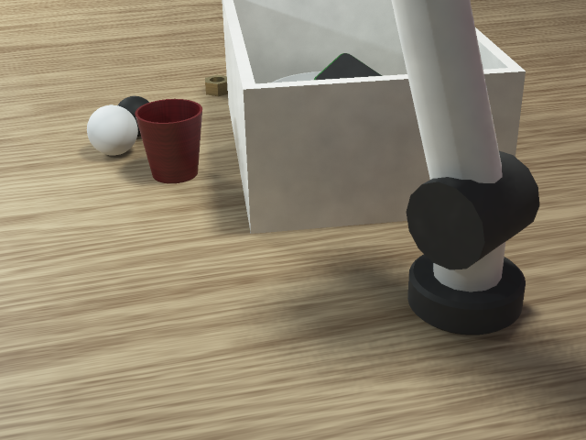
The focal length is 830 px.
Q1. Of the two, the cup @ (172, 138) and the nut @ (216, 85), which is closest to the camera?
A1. cup

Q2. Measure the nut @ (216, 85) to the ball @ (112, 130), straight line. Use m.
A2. 0.267

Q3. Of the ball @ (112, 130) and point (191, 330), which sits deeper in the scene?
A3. ball @ (112, 130)

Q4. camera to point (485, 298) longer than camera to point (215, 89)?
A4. No

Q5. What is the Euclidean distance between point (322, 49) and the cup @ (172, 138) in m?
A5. 0.340

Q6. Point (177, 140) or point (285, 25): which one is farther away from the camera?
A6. point (285, 25)

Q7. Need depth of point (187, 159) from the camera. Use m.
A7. 1.028

